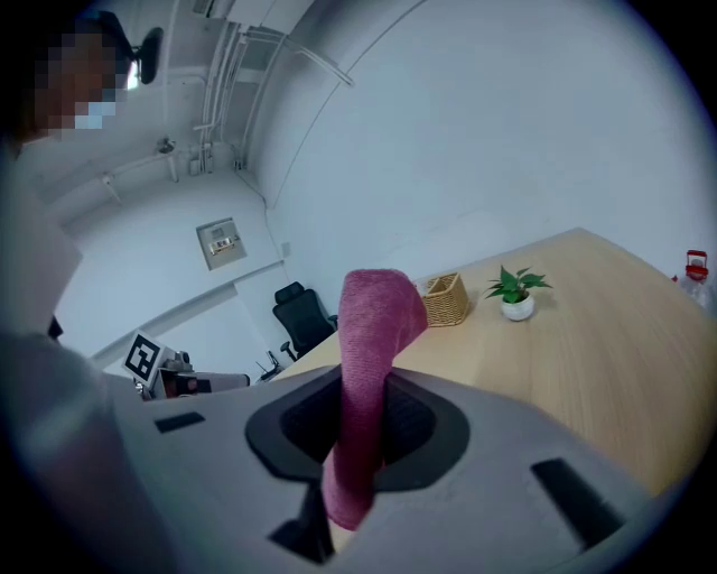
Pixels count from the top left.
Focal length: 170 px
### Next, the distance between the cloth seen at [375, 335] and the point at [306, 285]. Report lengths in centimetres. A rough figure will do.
~216 cm

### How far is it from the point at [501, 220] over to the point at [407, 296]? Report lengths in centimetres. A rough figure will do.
~83 cm

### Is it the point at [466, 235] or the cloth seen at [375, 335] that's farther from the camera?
the point at [466, 235]

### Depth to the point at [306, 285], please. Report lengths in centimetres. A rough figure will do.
~213 cm

